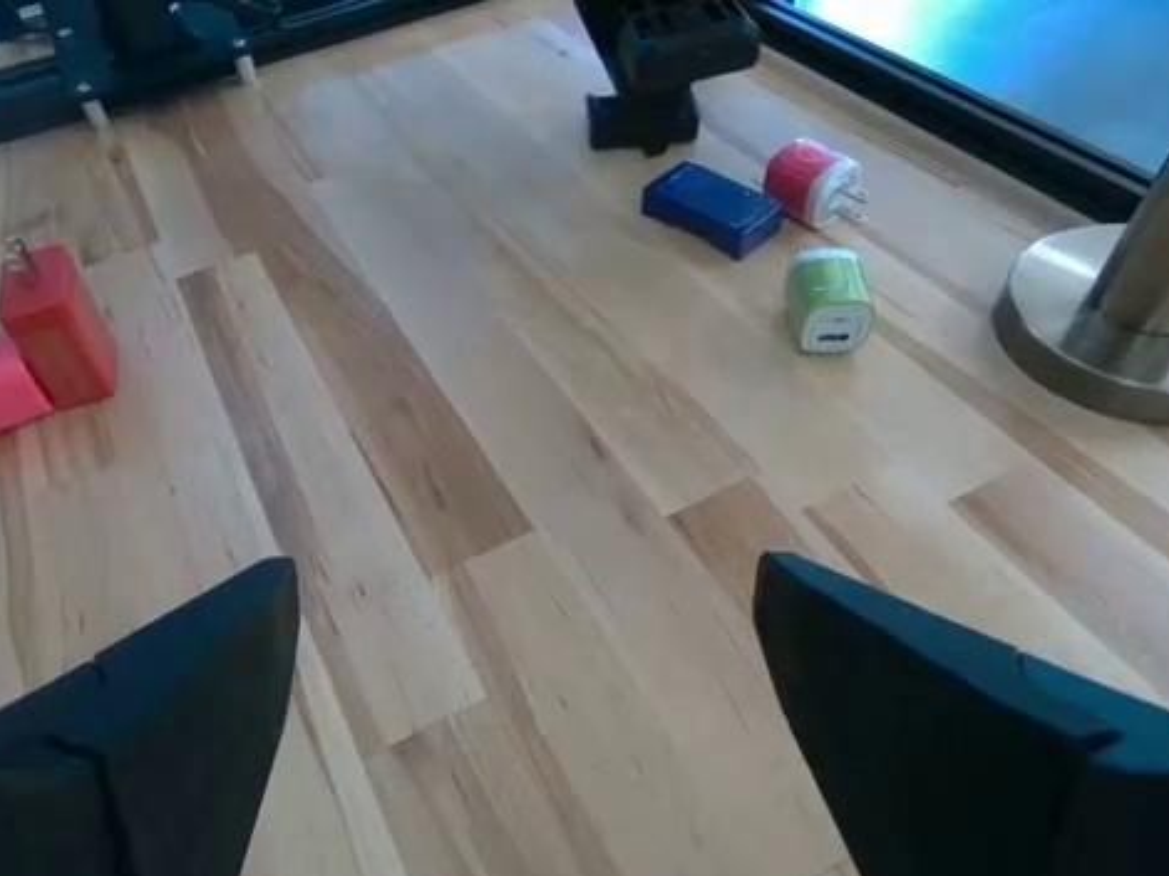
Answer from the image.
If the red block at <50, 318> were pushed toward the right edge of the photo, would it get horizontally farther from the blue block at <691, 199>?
no
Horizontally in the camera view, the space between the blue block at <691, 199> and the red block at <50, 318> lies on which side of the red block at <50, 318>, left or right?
right
